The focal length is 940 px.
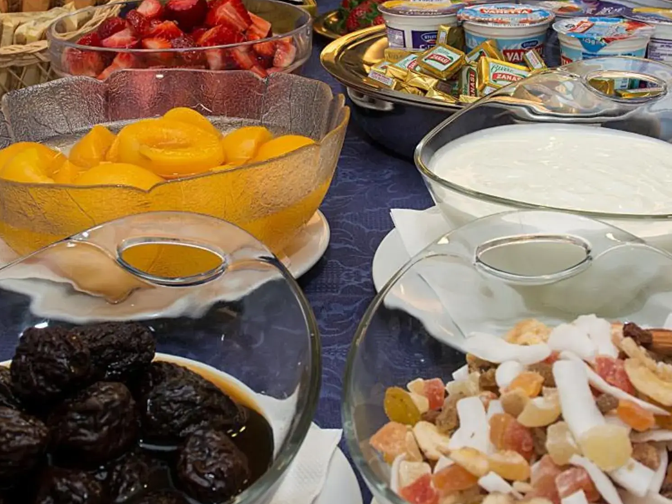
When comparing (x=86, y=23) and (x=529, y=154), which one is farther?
(x=86, y=23)

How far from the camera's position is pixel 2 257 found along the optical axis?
771 mm

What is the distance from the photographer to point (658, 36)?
3.20 feet

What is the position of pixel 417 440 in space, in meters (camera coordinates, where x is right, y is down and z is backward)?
(0.04, 0.09, -0.46)

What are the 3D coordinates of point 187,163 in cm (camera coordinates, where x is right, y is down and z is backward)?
(-12, -7, -73)

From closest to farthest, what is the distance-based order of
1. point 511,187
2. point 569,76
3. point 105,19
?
point 511,187 → point 569,76 → point 105,19

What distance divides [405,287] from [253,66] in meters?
0.58

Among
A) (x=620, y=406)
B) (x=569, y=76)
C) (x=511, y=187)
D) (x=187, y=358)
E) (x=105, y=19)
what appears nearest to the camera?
(x=620, y=406)

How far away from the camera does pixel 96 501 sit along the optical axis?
0.43m

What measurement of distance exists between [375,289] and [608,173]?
0.70 feet

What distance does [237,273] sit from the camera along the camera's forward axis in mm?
576

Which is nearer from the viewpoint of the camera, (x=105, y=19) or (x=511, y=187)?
(x=511, y=187)

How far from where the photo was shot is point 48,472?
1.43 feet

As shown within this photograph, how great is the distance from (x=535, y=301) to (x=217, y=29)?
0.65m

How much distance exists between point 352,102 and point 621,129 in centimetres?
29

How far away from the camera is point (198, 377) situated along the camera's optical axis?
506mm

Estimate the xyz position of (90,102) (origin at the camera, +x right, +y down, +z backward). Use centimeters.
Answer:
(-24, -15, -91)

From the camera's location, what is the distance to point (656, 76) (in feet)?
2.83

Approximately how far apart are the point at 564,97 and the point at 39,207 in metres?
0.48

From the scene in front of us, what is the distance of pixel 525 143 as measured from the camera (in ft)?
2.71

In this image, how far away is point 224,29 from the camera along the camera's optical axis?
1.12 m

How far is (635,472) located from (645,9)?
776 millimetres

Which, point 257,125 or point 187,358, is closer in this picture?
point 187,358
